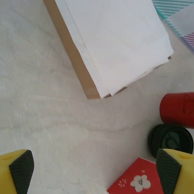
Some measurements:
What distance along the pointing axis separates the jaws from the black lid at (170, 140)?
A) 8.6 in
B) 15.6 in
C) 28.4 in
A) 8.6 in
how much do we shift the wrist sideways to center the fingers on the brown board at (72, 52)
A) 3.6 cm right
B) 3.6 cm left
B) 3.6 cm left
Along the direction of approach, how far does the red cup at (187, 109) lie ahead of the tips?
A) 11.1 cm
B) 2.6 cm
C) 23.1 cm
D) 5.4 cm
C) 23.1 cm
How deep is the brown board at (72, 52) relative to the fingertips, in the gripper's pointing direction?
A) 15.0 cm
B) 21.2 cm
B) 21.2 cm
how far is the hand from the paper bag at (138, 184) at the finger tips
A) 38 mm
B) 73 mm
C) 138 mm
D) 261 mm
D) 261 mm
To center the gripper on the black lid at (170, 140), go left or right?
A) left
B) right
B) right
